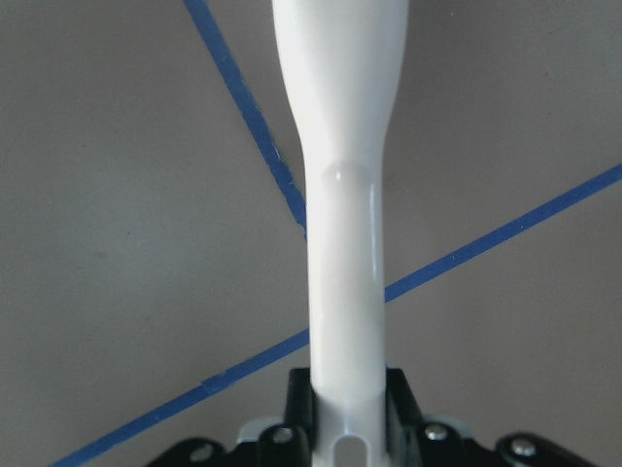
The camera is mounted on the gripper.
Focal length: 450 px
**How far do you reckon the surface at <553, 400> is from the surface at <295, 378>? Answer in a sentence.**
I get 254 millimeters.

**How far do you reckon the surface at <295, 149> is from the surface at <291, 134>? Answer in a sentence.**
I get 8 millimeters.

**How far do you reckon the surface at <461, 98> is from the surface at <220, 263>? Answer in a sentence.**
I get 165 millimeters.

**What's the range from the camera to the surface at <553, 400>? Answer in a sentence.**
The camera is 317 millimeters from the surface at <553, 400>.

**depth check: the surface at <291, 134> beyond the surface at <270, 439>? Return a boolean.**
True

